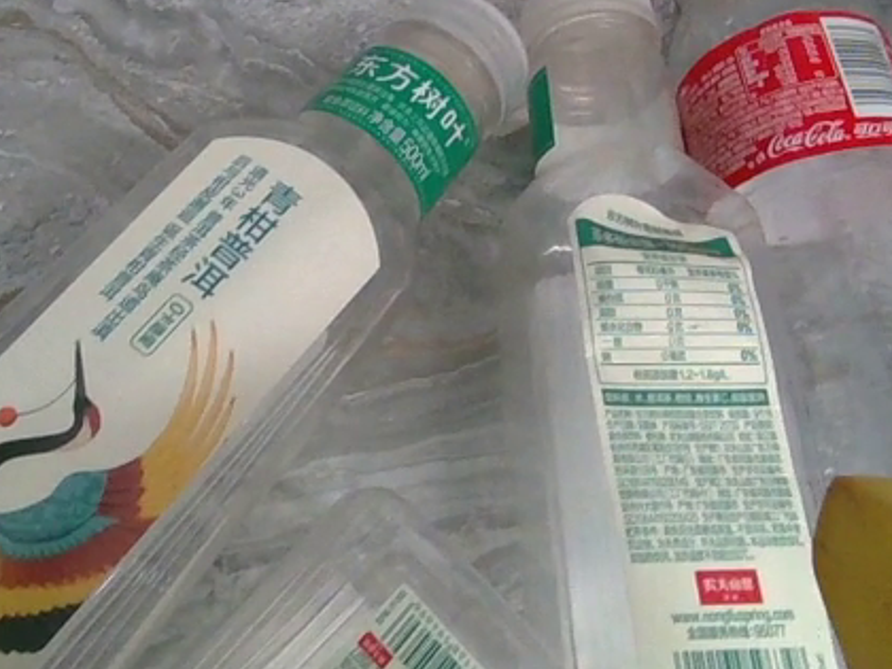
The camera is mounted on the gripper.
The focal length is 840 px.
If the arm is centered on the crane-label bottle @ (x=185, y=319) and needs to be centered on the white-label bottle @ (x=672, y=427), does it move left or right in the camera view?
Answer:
right
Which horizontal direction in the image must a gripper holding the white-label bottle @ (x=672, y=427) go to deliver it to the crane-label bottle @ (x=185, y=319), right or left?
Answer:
left
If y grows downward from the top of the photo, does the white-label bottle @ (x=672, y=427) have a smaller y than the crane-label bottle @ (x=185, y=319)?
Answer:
no
